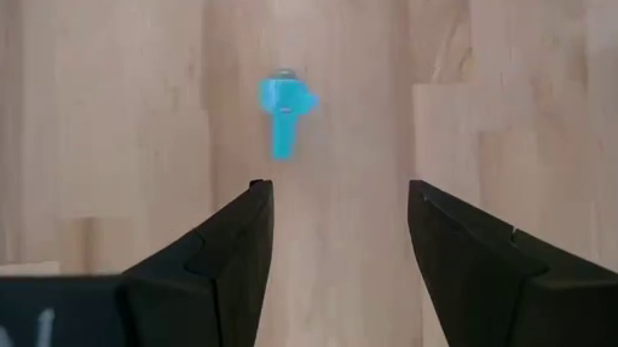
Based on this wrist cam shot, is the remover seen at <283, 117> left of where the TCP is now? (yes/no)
yes

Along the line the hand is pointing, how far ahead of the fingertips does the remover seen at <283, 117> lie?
The remover seen at <283, 117> is 4.7in ahead.

